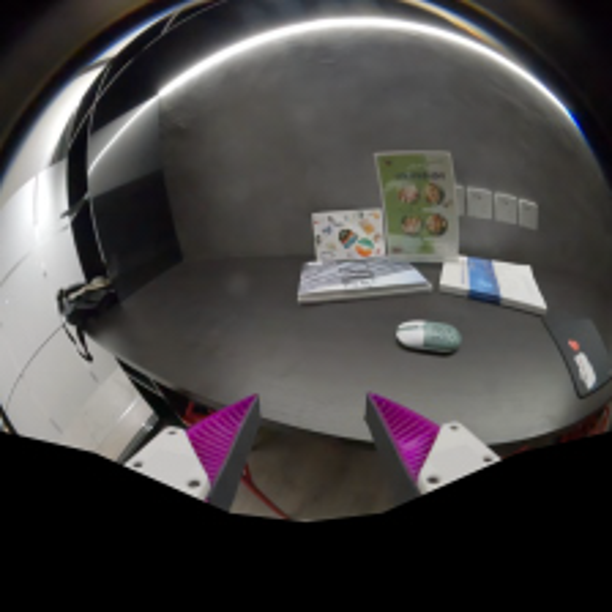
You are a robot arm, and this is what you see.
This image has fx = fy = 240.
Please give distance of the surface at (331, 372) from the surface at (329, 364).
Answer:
1.8 centimetres
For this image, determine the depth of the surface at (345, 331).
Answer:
40.7 centimetres
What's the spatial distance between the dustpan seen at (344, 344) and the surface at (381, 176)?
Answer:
not in this picture
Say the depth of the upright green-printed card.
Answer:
52.9 centimetres
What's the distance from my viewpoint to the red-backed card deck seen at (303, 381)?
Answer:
no red-backed card deck visible
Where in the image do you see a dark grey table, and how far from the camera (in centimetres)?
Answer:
(260, 342), 40.7 centimetres
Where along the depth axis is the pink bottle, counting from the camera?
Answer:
not in the image
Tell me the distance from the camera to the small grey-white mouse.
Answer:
32.8 centimetres
